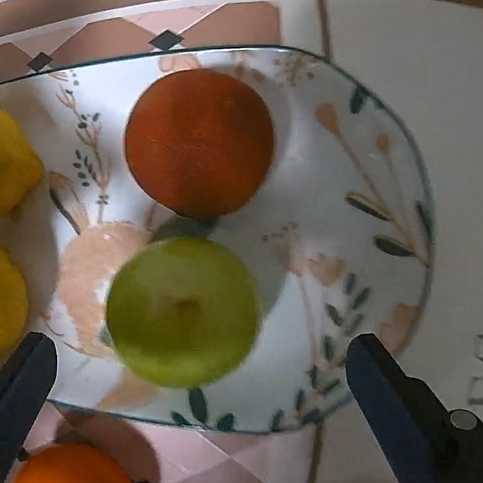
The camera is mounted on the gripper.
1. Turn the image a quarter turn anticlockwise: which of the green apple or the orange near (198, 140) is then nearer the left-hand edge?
the orange
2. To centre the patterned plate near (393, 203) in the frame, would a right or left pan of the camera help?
right
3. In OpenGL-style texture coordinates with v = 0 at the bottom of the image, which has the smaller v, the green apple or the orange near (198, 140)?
the green apple
